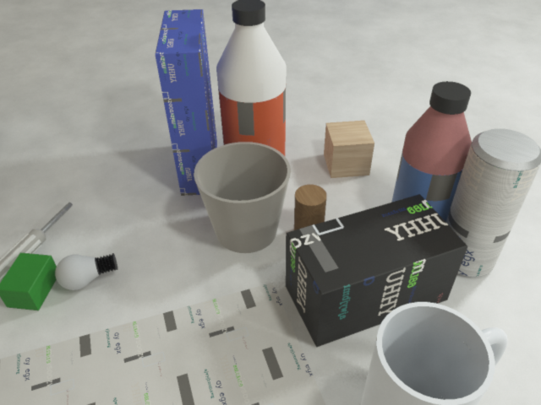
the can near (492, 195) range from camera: 0.386 m.
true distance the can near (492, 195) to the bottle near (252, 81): 0.228 m.
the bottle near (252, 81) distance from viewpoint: 0.452 m.
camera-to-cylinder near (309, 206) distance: 0.451 m.
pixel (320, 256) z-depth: 0.383 m.
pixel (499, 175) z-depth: 0.373 m.
